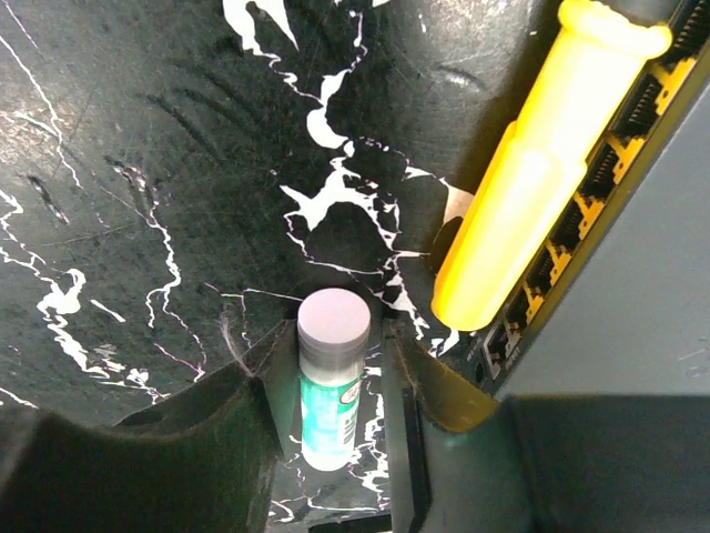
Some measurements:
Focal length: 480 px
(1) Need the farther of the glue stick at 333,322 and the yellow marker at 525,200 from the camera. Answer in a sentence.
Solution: Seen from the camera, of the glue stick at 333,322 and the yellow marker at 525,200 the further one is the glue stick.
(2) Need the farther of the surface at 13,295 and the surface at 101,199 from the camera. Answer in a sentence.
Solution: Seen from the camera, of the surface at 13,295 and the surface at 101,199 the further one is the surface at 13,295.
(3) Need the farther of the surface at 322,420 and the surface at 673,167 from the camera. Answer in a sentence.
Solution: Seen from the camera, of the surface at 322,420 and the surface at 673,167 the further one is the surface at 322,420.
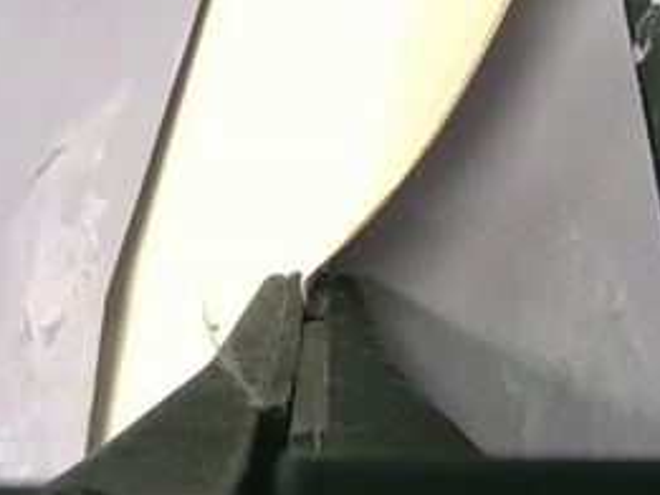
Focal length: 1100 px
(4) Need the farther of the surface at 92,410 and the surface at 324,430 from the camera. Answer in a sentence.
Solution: Seen from the camera, of the surface at 92,410 and the surface at 324,430 the further one is the surface at 92,410.
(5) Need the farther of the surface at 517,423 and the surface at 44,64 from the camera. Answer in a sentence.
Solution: Seen from the camera, of the surface at 517,423 and the surface at 44,64 the further one is the surface at 44,64.
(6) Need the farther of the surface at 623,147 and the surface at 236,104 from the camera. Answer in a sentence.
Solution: Seen from the camera, of the surface at 623,147 and the surface at 236,104 the further one is the surface at 236,104.
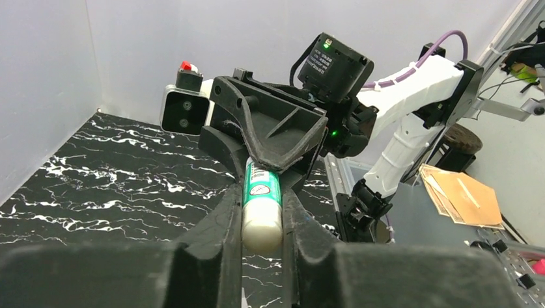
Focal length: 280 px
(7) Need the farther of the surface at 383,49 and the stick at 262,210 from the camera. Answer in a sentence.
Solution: Seen from the camera, of the surface at 383,49 and the stick at 262,210 the further one is the surface at 383,49.
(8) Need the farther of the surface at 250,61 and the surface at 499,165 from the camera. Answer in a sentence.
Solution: Seen from the camera, of the surface at 250,61 and the surface at 499,165 the further one is the surface at 499,165.
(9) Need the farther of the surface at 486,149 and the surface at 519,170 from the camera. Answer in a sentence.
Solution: Seen from the camera, of the surface at 486,149 and the surface at 519,170 the further one is the surface at 486,149.
